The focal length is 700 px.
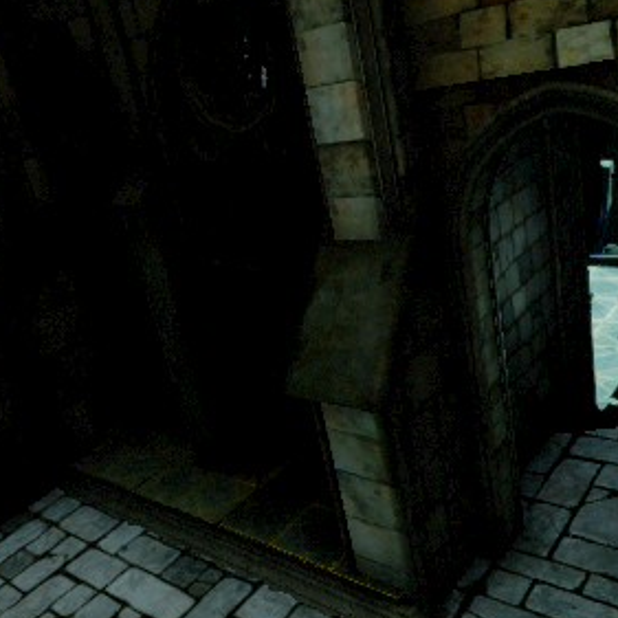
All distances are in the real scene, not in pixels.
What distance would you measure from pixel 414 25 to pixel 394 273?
187 centimetres

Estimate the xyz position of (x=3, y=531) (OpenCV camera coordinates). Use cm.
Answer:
(-419, 305, 919)

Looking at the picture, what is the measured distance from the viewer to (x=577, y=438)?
8.80 m

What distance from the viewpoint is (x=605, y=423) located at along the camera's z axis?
38.4 feet

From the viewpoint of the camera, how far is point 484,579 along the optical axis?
6.93 metres

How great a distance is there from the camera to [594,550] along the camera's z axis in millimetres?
7041

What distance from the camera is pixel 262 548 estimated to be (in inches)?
299

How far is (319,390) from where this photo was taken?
19.1 feet

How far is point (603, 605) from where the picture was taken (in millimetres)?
6408

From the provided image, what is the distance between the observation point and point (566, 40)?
4870mm

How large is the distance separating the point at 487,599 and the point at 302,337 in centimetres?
309

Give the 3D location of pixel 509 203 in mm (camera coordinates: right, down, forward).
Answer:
(2041, -1078, 7561)

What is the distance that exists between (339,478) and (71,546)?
4.13 m

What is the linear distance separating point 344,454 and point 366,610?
5.28ft

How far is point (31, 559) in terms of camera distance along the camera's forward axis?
849cm

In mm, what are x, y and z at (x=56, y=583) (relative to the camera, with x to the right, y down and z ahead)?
(-2997, 3250, 7971)
